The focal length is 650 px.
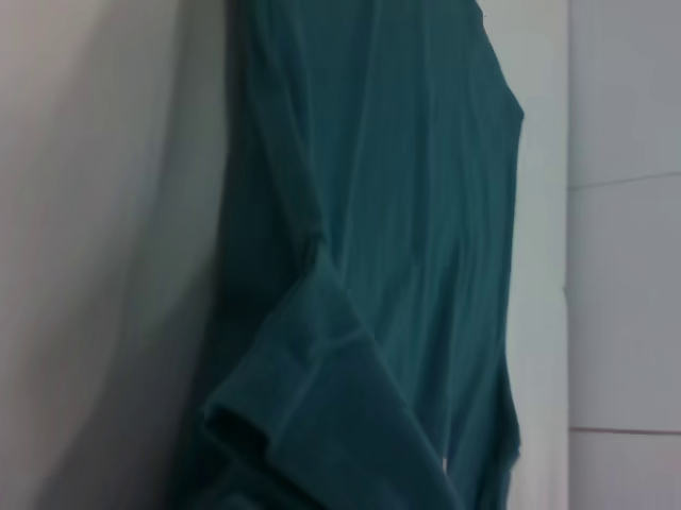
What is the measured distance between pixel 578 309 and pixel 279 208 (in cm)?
77.2

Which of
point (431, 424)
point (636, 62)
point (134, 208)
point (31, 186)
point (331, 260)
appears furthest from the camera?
point (636, 62)

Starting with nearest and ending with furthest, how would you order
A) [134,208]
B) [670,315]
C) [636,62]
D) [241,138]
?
[134,208] → [241,138] → [670,315] → [636,62]

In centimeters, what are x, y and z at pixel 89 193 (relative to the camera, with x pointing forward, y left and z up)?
(23.3, 8.7, 2.3)

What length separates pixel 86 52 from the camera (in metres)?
0.237

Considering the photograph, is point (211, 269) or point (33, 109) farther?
point (211, 269)

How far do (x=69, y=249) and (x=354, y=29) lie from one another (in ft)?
0.878

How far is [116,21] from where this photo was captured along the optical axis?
0.251m

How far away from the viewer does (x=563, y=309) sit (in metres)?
0.942

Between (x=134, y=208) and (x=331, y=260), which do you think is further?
(x=331, y=260)

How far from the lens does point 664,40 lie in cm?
104.4

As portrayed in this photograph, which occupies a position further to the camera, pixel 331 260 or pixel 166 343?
pixel 331 260

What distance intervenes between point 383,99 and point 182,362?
261mm

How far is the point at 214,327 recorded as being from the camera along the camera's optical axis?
282 millimetres

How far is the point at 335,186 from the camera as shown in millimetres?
381

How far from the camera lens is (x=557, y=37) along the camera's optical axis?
1039mm

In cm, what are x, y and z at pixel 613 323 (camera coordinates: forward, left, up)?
(94.9, -40.6, -9.3)

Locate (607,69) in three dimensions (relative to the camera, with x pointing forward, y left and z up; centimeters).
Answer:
(108.1, -45.1, 31.4)

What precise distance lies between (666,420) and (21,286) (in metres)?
0.886

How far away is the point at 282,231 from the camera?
1.064 ft

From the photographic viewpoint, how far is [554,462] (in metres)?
0.816

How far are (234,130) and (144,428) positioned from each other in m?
0.141

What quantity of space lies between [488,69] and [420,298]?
1.067 ft
